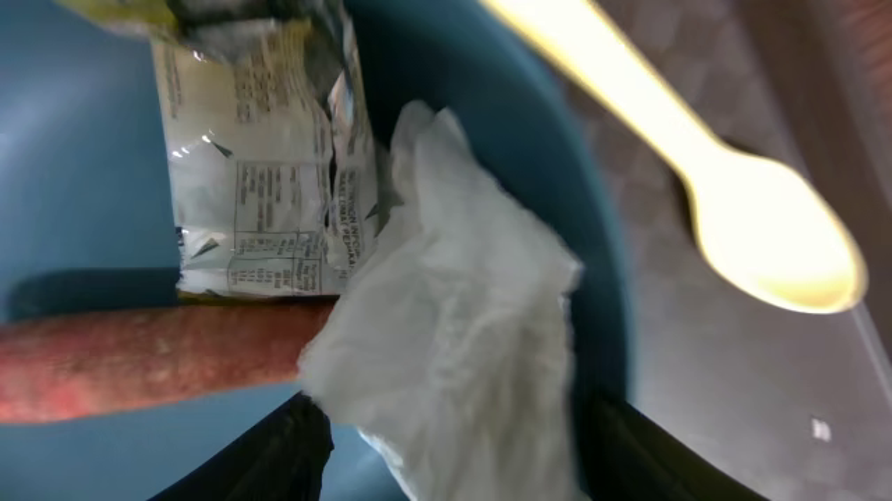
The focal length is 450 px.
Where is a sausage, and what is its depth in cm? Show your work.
Position in the image: (91, 363)
Endpoints: (159, 310), (171, 401)
Size in pixels = sqrt((171 - 159)^2 + (401 - 310)^2) = 92 px
True size: about 2.3 cm
Distance = focal length * true size / size in pixels = 450 * 2.3 / 92 = 11.2 cm
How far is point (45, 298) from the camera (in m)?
0.128
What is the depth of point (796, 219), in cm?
12.7
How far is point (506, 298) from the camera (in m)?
0.100
